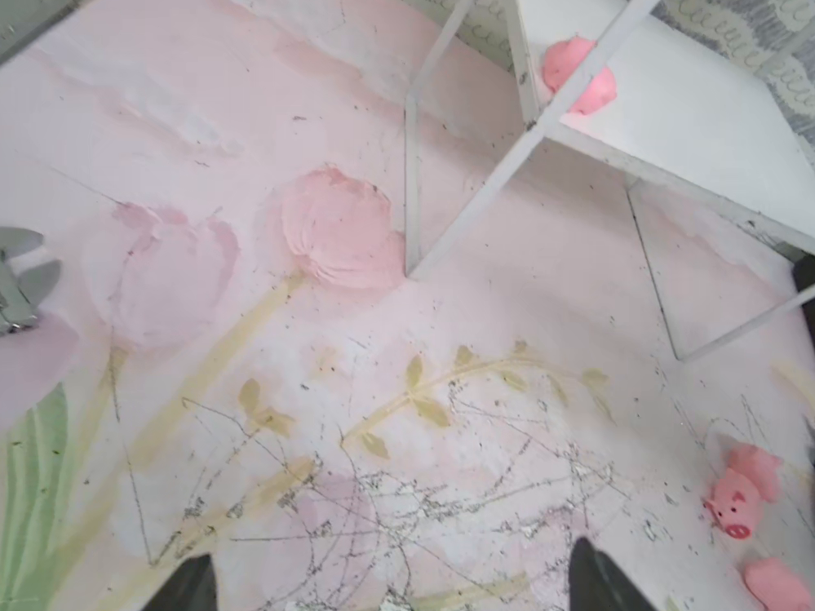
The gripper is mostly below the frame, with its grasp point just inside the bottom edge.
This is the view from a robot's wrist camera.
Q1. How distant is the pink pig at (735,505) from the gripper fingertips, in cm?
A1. 42.4 cm.

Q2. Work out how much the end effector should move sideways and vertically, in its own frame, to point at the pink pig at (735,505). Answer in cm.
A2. 25.7 cm right and 24.3 cm down.

